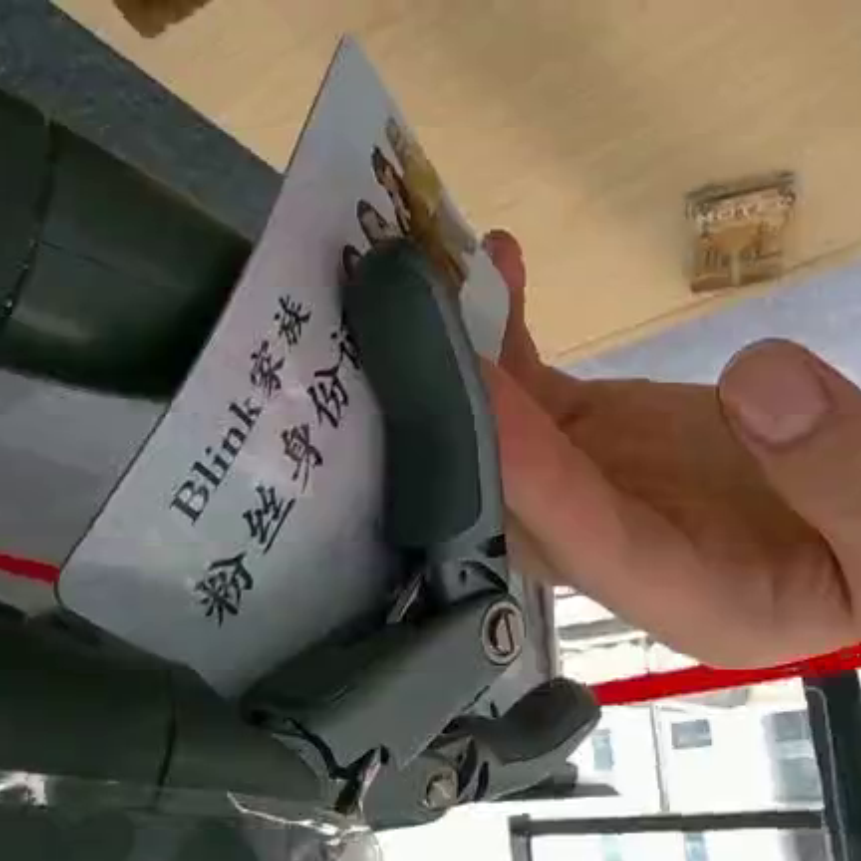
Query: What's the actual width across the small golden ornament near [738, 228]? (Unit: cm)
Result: 5
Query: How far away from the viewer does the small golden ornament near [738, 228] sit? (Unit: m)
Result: 0.47
